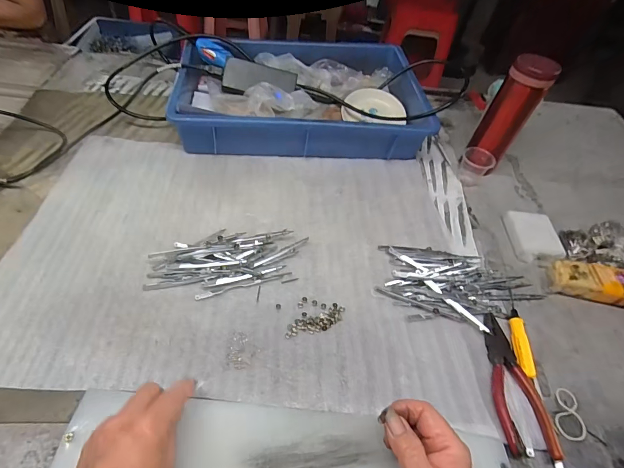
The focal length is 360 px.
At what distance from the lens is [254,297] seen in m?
0.428

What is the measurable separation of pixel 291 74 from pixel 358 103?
0.149 meters

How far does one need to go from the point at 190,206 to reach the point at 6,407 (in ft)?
0.975

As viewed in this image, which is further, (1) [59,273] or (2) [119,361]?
(1) [59,273]

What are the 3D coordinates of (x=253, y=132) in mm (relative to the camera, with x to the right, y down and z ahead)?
(-94, -160, 556)

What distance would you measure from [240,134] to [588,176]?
0.593 m

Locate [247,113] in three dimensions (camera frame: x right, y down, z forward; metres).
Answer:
(-0.108, -0.198, 0.581)

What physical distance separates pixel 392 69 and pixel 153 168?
1.621 feet

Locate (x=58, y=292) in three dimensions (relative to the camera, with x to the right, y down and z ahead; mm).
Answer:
(-292, 68, 392)

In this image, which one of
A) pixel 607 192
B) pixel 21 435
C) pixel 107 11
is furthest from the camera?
pixel 107 11

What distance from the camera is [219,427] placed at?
323 millimetres

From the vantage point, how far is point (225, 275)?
1.432 ft

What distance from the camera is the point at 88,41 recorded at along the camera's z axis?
0.974 meters

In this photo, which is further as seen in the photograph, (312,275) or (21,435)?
(312,275)

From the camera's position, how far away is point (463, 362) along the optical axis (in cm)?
40.7

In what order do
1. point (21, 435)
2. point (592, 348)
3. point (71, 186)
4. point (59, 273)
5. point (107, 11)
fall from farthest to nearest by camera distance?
1. point (107, 11)
2. point (71, 186)
3. point (592, 348)
4. point (59, 273)
5. point (21, 435)

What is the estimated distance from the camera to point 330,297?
443 mm

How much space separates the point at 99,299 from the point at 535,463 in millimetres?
480

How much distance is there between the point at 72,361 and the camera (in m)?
0.347

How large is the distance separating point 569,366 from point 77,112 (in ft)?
2.656

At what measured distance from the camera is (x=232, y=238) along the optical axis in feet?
1.524

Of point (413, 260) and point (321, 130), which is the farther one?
point (321, 130)

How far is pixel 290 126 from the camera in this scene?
0.550 m
